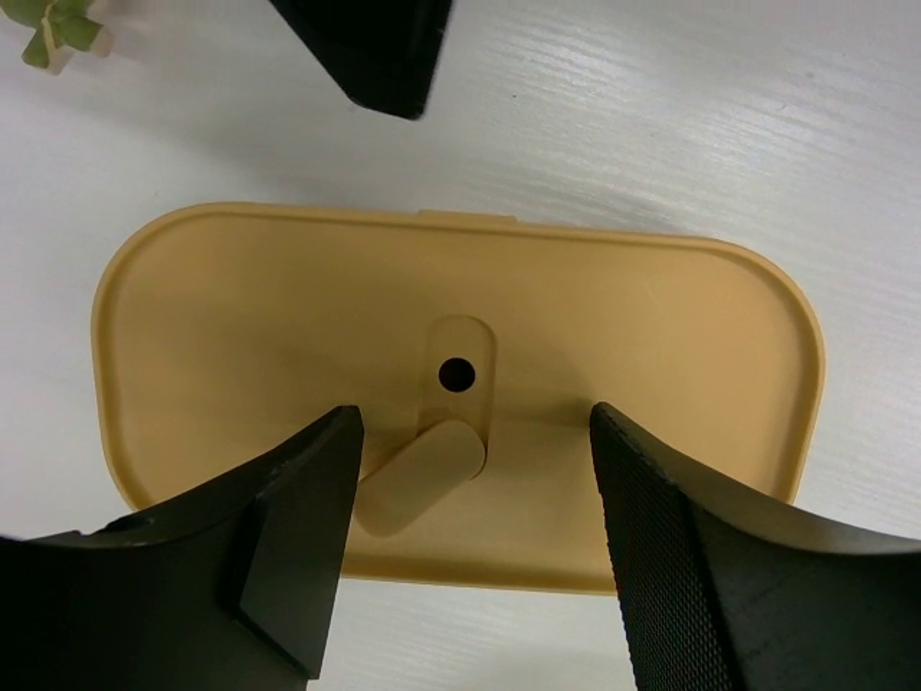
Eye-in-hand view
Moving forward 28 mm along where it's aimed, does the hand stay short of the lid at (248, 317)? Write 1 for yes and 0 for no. 0
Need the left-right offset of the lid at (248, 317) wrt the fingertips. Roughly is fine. left: 0.06 m
